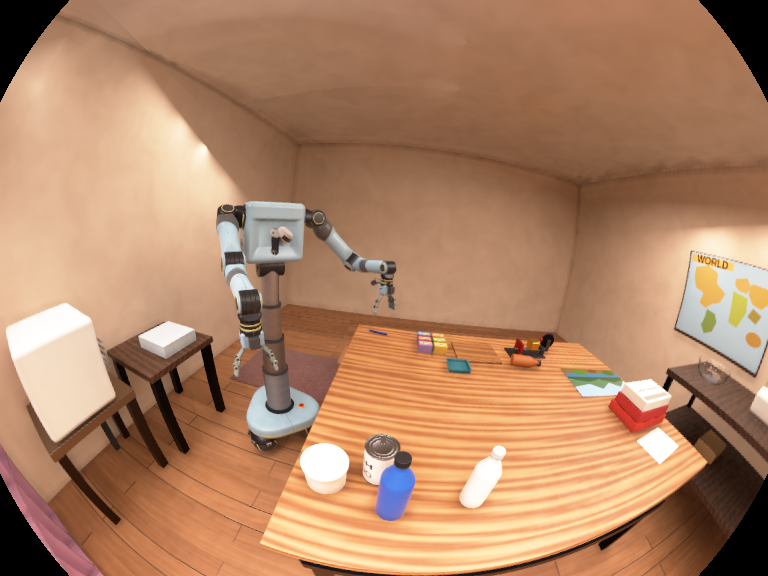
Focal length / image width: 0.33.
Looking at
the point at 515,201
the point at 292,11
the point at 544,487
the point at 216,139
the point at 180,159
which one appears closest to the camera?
the point at 544,487

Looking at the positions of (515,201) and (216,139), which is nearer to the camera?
(216,139)

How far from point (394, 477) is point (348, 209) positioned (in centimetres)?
371.2

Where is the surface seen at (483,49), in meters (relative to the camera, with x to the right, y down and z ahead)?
(0.622, -1.491, 1.026)

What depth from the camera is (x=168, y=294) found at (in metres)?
1.584

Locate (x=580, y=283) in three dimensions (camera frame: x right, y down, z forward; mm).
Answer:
(3185, -73, 3321)

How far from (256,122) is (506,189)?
359.4cm

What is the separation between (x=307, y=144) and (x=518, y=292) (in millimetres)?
4159

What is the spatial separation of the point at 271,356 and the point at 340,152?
3.647 meters

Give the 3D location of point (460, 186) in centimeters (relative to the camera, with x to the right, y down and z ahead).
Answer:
(114.1, -151.4, 351.7)

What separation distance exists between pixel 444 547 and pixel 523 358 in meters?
1.080

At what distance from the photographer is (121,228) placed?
3.385ft

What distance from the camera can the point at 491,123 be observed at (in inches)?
84.41

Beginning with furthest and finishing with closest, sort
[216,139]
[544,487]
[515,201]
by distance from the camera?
[515,201] > [216,139] > [544,487]

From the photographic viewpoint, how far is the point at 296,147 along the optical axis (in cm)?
352.0

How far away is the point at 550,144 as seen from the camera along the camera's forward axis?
86.93 inches

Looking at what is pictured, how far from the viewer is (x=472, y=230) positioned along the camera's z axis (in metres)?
3.658

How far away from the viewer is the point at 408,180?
356.3 centimetres

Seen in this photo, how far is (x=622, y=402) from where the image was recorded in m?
0.734

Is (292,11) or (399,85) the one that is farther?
(399,85)

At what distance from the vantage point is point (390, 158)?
11.491 ft

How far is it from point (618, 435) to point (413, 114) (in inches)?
119.53

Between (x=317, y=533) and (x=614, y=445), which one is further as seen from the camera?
(x=614, y=445)
